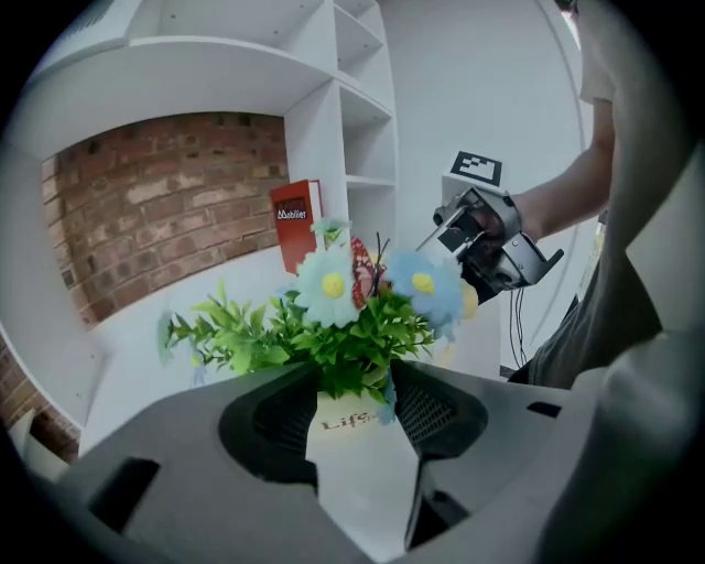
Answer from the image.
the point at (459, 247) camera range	12.8 centimeters.
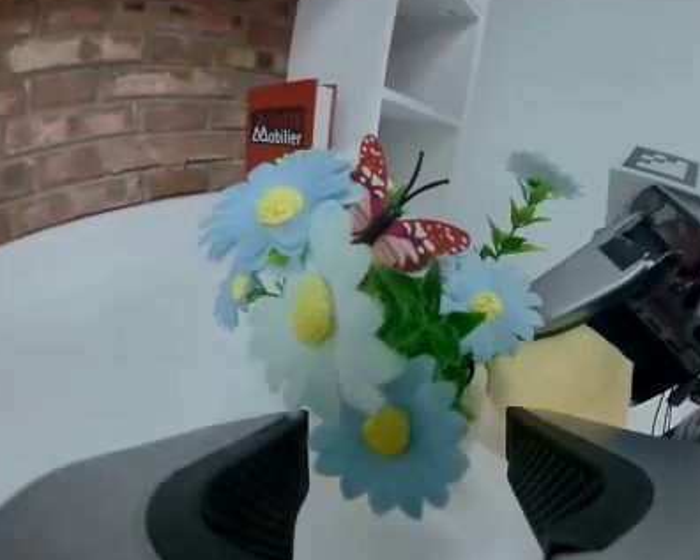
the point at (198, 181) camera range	49.0 centimeters.
